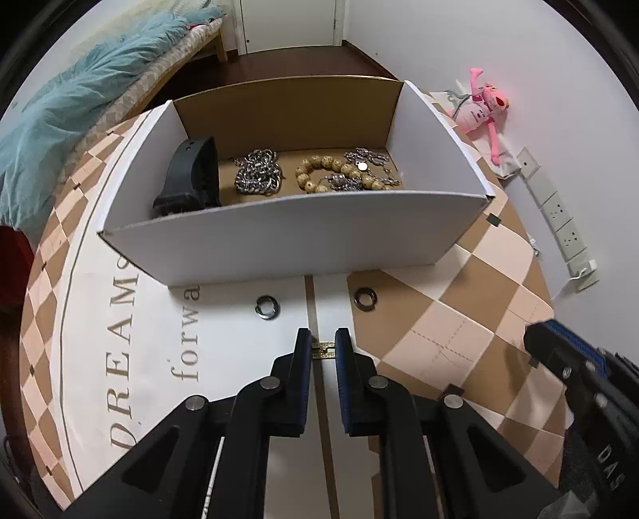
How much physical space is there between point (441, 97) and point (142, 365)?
1068 mm

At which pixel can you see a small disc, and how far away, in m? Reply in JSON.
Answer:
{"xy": [362, 166], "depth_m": 0.181}

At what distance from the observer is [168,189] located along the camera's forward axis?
110 millimetres

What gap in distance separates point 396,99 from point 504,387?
0.221 meters

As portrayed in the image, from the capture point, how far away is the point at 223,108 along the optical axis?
0.140 m

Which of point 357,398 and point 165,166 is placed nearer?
point 357,398

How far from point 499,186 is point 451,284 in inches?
5.51

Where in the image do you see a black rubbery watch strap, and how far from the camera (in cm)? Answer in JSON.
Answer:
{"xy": [192, 175], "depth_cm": 11.4}

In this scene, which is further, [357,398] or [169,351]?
[169,351]

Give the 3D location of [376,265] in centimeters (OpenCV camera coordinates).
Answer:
(3.3, -0.3, 14.3)

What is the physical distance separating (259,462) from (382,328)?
0.102 meters

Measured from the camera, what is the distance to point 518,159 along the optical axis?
51.4 centimetres

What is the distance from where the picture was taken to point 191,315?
0.133 m

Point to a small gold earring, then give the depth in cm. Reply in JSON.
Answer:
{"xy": [325, 350], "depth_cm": 12.8}

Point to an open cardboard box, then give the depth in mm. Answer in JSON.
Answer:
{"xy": [280, 246], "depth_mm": 110}

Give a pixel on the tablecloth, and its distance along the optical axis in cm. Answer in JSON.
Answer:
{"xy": [459, 320], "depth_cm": 13.6}

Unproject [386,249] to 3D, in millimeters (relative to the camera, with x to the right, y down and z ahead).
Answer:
(34, -12, 124)

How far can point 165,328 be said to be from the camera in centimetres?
12.9

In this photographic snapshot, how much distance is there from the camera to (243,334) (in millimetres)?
131

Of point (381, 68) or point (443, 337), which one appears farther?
point (381, 68)

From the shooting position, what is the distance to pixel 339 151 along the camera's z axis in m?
0.189

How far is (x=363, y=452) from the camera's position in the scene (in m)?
0.105
